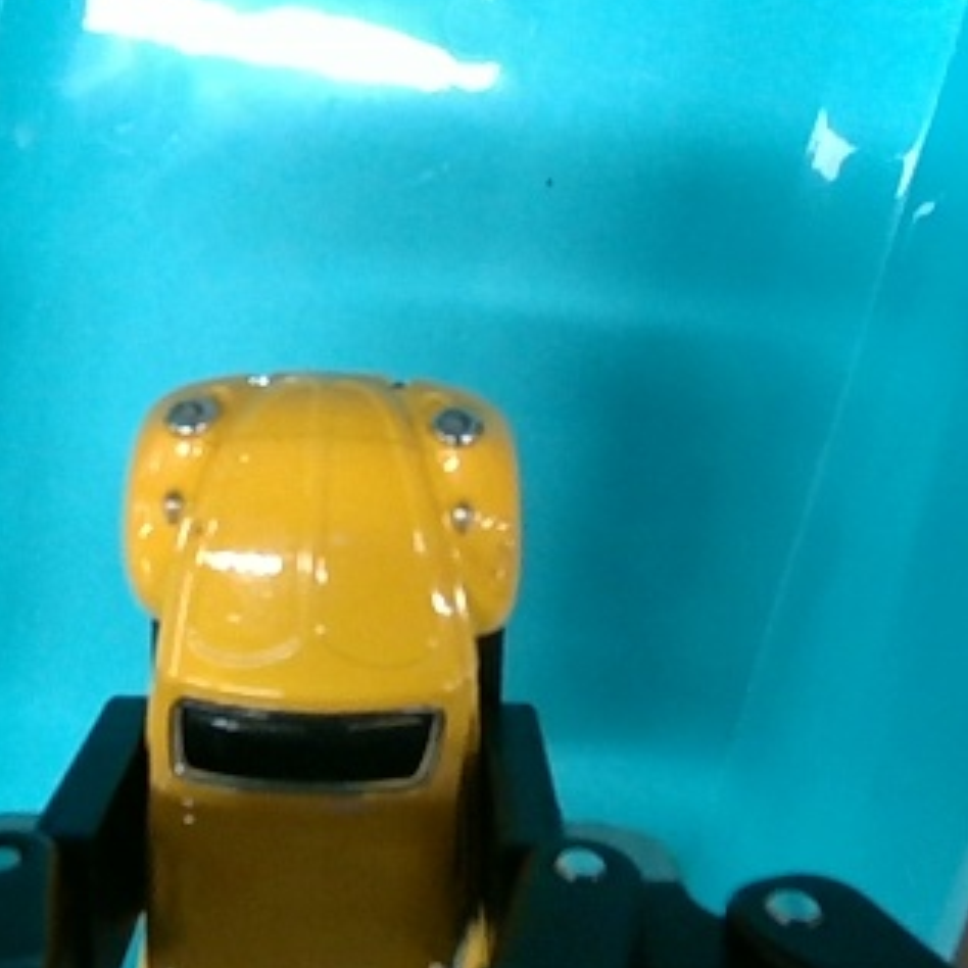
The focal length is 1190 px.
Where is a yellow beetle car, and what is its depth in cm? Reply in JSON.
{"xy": [317, 519], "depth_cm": 13.9}
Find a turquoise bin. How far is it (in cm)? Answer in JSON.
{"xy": [721, 41], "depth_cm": 27.3}
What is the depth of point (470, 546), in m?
0.145
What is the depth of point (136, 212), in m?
0.288
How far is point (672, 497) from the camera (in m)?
0.298
